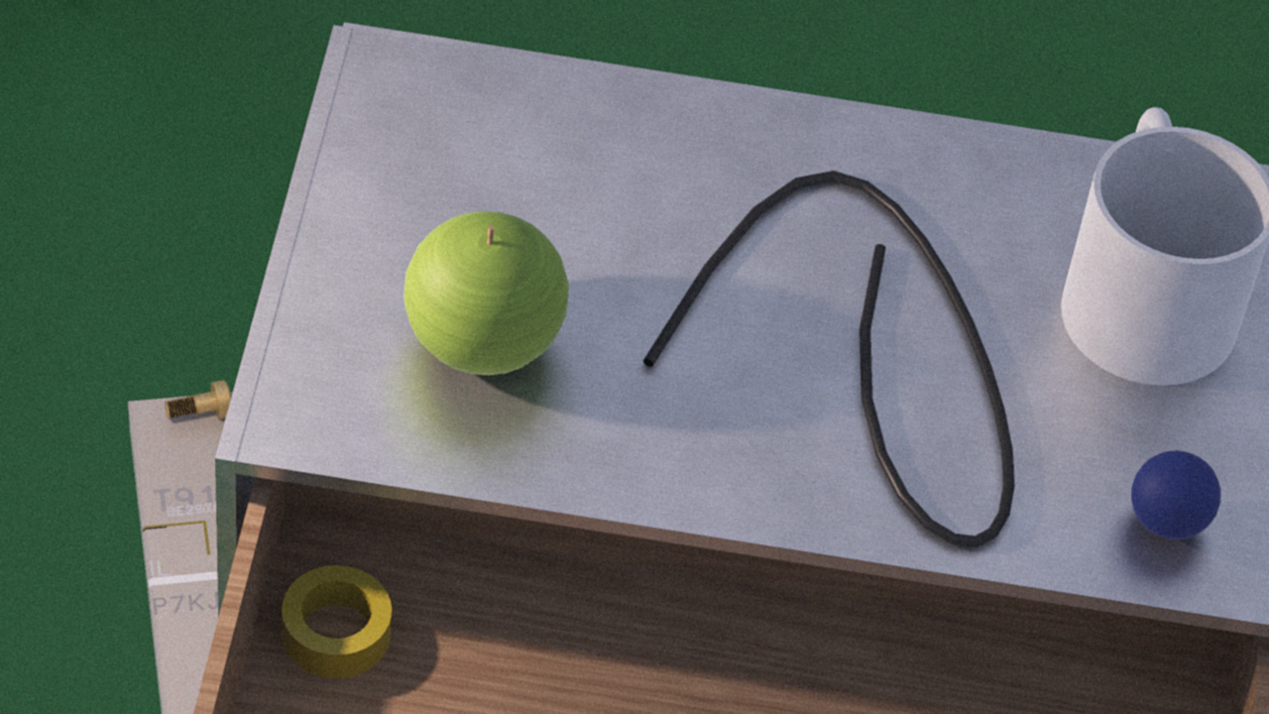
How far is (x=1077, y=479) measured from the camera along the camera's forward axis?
1.60 metres

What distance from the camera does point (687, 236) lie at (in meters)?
1.68

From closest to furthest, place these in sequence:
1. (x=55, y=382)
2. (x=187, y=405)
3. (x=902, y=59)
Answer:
(x=187, y=405) < (x=55, y=382) < (x=902, y=59)

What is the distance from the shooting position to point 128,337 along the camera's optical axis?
315.8cm

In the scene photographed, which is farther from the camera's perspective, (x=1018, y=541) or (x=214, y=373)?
(x=214, y=373)

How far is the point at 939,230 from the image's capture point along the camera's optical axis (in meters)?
1.69

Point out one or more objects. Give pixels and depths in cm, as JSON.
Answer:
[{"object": "bolt", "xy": [201, 403], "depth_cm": 212.2}]

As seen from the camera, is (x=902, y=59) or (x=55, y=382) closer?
(x=55, y=382)

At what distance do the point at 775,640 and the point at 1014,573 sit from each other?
0.13 meters

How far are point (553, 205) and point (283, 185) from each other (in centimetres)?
163.3

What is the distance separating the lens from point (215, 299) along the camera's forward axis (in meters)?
3.19

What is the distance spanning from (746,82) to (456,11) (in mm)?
293

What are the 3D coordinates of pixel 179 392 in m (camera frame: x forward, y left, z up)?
(3.123, 0.403, -0.031)

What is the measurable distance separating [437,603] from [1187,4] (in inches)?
81.43

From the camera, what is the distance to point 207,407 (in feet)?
6.97

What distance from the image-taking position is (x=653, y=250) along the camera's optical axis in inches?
65.79

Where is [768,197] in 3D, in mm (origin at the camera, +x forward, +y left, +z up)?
(1691, -64, 76)

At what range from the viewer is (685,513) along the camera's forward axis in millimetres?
1573
